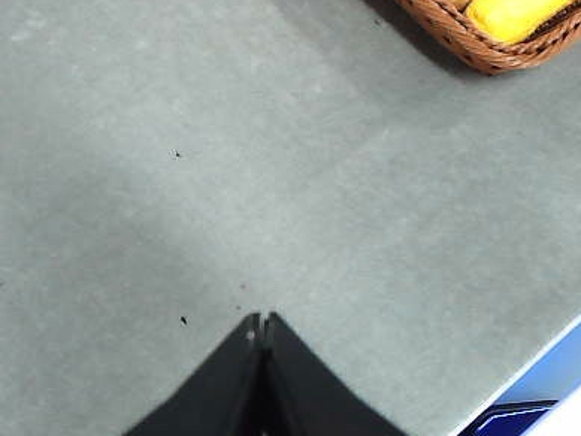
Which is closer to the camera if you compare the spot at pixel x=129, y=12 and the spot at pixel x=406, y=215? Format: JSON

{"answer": "spot at pixel x=406, y=215"}

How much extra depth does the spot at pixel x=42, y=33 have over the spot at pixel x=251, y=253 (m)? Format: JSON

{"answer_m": 0.075}

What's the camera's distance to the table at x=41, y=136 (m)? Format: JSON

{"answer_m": 0.479}

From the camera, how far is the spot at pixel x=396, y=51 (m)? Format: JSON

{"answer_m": 0.511}

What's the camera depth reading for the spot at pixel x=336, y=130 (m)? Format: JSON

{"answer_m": 0.483}

